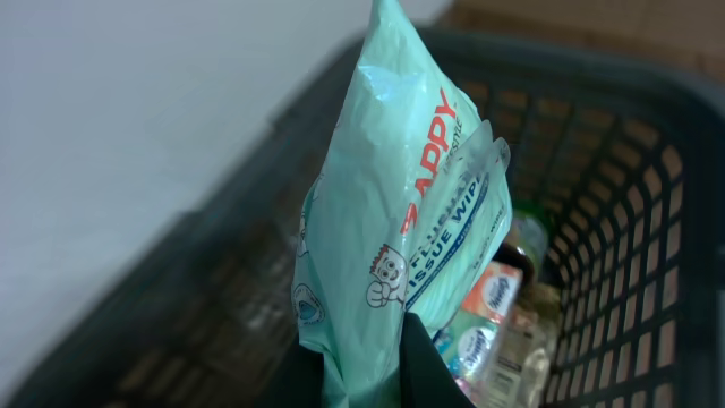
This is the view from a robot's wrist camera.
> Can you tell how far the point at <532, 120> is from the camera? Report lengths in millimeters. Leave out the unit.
332
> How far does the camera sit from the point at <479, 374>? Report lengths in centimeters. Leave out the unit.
27.7
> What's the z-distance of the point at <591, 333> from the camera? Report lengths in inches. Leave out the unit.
11.5
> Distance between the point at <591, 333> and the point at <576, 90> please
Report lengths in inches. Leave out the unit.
7.7
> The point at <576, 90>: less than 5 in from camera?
no
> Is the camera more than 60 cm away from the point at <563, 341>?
no
